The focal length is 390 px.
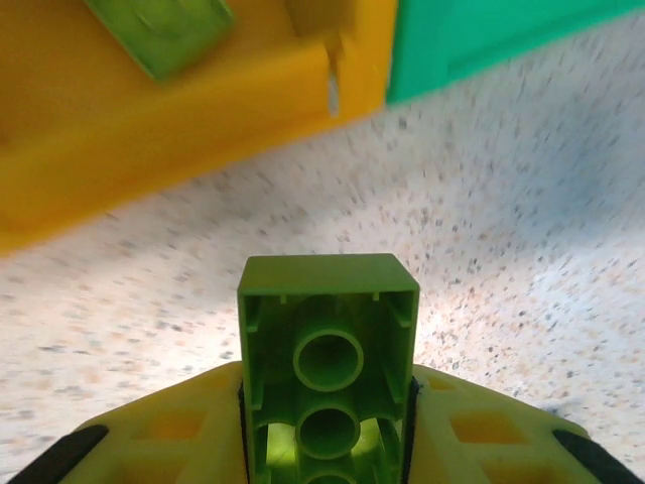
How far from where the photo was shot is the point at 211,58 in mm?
128

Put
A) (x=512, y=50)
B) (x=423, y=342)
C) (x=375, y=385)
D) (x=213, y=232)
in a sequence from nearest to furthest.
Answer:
(x=375, y=385) < (x=512, y=50) < (x=213, y=232) < (x=423, y=342)

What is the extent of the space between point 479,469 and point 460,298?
12.0 cm

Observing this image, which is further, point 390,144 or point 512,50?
point 390,144

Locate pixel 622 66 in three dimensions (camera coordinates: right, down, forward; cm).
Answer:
(12.7, -7.4, 16.4)

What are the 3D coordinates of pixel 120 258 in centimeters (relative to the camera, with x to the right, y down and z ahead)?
(-7.1, 0.6, 13.6)

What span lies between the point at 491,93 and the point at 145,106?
0.421ft

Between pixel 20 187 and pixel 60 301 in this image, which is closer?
pixel 20 187

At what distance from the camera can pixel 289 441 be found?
91mm

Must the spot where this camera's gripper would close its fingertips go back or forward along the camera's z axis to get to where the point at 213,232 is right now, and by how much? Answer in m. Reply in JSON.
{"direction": "forward", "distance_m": 0.048}

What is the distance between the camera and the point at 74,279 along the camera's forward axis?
0.441 ft

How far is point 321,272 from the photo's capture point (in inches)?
3.18

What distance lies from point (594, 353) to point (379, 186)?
0.451 feet

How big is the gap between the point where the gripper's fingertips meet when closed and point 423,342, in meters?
0.085

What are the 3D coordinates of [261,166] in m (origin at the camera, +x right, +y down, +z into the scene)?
(-0.022, -0.027, 0.141)

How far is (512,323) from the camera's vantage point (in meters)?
0.174

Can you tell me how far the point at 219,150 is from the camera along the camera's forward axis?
0.348 ft

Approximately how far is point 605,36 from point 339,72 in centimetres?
13.4

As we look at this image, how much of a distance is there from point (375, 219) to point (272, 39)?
73 mm

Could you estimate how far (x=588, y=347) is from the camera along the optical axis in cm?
18.6

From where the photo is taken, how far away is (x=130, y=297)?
139mm

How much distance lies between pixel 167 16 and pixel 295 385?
11.0 centimetres

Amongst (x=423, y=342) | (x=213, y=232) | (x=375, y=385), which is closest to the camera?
(x=375, y=385)

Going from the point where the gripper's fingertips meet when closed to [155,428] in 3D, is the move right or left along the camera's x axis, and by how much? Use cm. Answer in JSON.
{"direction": "left", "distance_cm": 3.1}

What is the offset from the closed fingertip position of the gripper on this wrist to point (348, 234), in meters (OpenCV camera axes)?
(0.009, -0.037, 0.059)

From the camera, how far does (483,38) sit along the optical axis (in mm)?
112

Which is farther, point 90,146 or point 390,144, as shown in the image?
point 390,144
